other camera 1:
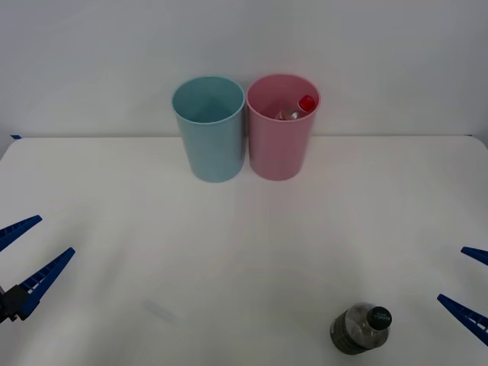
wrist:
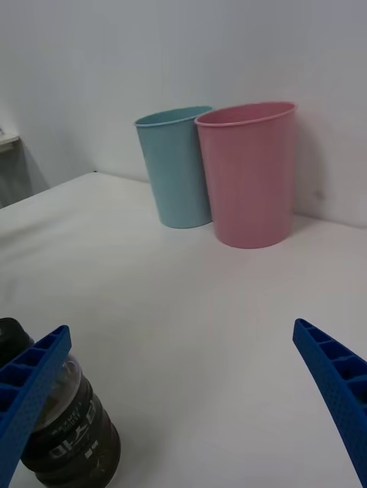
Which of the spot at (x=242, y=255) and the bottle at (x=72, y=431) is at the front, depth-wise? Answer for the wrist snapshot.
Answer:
the bottle at (x=72, y=431)
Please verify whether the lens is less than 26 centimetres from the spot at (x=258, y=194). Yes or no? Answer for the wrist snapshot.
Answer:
no
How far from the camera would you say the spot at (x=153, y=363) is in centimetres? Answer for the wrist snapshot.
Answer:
37.1 centimetres
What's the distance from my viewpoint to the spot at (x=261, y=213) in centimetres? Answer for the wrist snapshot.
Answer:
51.2 centimetres
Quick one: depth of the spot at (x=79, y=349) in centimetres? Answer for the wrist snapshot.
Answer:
41.1 centimetres
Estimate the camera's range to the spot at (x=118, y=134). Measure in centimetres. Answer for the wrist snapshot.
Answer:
94.3 centimetres
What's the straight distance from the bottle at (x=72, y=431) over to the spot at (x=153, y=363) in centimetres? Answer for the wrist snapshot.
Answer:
16.1 centimetres
